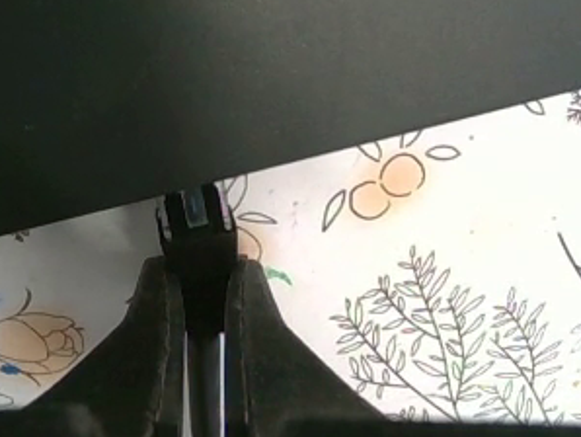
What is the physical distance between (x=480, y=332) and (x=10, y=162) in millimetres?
114

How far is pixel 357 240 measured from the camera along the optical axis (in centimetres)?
15.8

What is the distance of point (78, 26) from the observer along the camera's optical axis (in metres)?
0.100

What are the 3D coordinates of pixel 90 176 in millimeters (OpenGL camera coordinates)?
(-30, 6, -113)

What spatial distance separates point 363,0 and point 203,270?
53mm

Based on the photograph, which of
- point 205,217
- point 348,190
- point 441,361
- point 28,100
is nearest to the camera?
point 28,100

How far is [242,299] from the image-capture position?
119 mm

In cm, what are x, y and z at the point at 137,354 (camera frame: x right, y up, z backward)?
(-1.9, -1.7, -9.6)

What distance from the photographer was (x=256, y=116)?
0.114 metres

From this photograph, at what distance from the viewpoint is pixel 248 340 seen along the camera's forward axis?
10.1cm

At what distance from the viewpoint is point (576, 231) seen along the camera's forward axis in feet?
0.557

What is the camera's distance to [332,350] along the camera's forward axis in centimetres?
17.1

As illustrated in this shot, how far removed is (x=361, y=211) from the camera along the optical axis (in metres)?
0.155

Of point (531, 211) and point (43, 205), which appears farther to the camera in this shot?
point (531, 211)

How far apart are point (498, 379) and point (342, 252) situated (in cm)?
5.7

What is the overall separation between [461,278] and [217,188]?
0.063m

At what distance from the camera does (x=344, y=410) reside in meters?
0.081

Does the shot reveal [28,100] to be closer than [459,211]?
Yes

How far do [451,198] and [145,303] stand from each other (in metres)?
0.071

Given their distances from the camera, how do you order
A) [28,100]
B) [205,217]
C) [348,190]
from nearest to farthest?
[28,100], [205,217], [348,190]

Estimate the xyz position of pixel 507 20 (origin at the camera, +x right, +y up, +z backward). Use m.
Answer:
(0.032, 0.029, -0.114)

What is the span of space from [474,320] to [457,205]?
0.031 meters

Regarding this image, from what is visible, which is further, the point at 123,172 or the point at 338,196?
the point at 338,196
